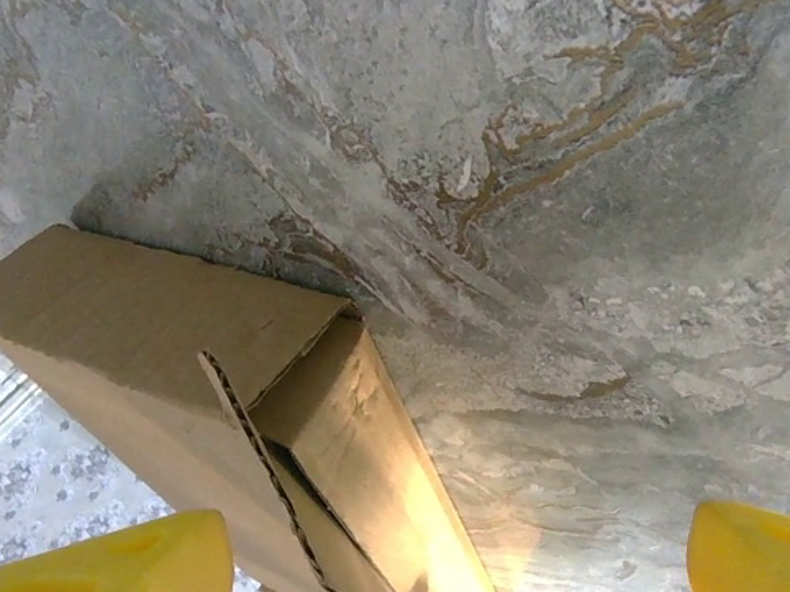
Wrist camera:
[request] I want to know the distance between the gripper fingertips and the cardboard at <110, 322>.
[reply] Around 16.4cm, I'd say.
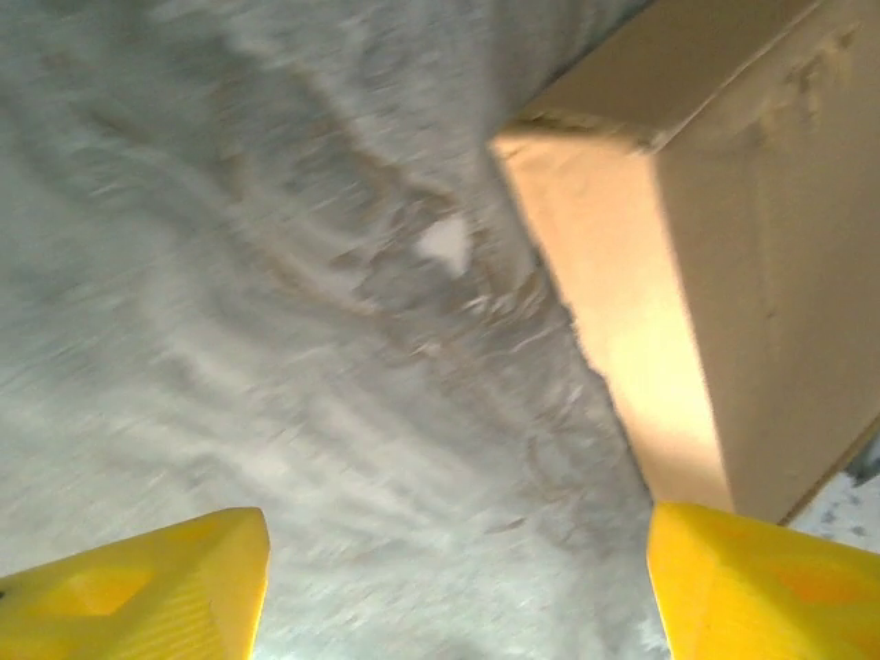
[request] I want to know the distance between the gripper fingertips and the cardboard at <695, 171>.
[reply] Around 10.7cm, I'd say.
